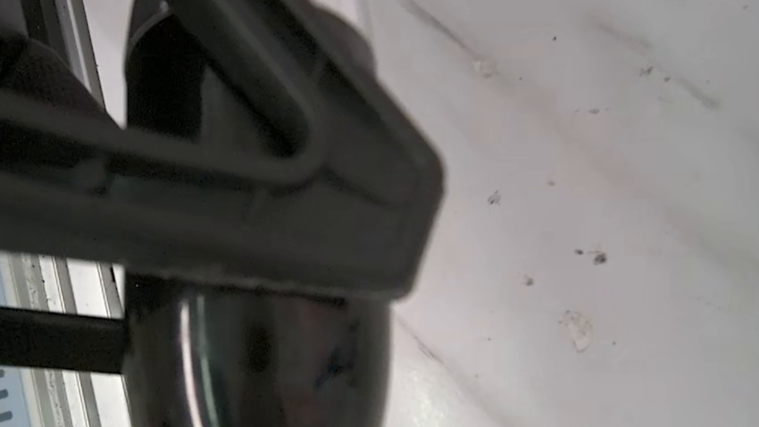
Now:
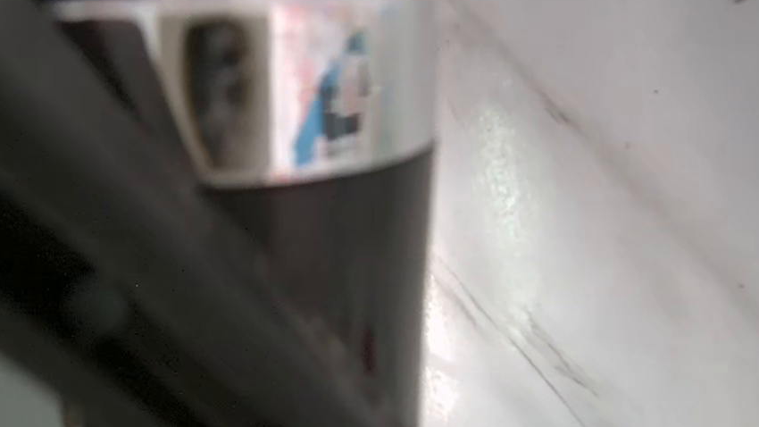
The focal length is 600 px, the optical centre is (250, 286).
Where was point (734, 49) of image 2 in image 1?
[531, 315]
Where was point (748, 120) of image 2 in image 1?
[549, 361]
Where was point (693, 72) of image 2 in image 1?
[510, 328]
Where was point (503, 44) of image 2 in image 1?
hidden
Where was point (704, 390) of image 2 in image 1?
out of view
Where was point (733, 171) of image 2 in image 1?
[546, 396]
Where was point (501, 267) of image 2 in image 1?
out of view
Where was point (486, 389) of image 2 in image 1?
out of view
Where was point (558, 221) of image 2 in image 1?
out of view
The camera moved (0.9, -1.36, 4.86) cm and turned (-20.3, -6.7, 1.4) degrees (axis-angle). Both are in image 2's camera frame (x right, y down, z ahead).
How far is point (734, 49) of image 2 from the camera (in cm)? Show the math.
In image 1: (531, 315)
Lens distortion: small, but non-square pixels can throw off triangulation
Depth by eye ≈ 14.2 cm
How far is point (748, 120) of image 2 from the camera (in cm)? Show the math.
In image 1: (549, 361)
Lens distortion: small, but non-square pixels can throw off triangulation
Depth by eye ≈ 14.4 cm
